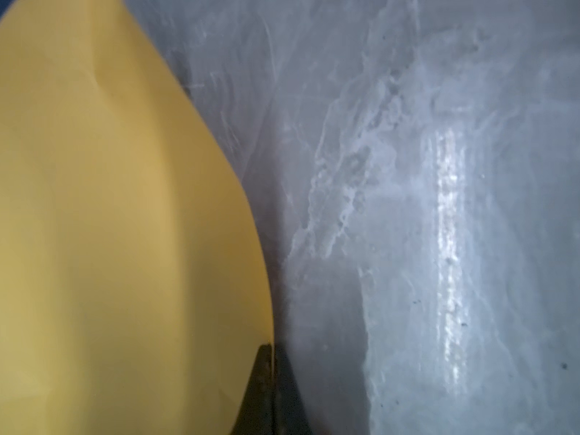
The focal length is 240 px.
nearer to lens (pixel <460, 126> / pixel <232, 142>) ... pixel <460, 126>
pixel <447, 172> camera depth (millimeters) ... 95
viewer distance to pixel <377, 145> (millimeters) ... 101
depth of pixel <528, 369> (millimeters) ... 91
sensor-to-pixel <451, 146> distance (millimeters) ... 95
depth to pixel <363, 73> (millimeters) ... 101
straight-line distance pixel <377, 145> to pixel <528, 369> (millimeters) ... 93
